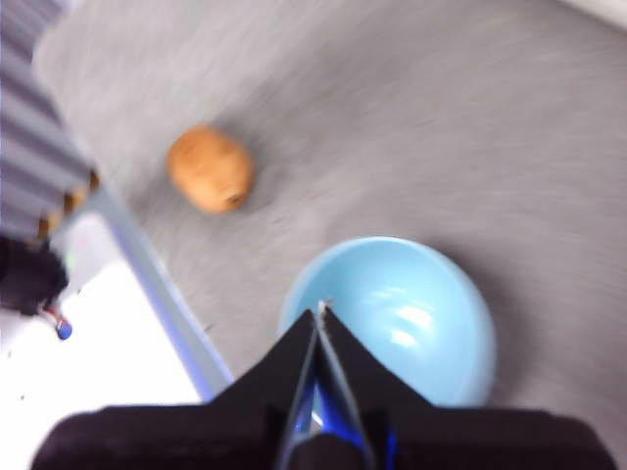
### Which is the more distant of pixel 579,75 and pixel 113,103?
Pixel 113,103

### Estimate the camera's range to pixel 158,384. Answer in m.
About 0.370 meters

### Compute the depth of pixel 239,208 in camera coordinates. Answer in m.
About 0.405 meters

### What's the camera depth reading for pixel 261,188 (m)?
About 0.404 meters

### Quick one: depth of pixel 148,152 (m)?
About 0.477 meters

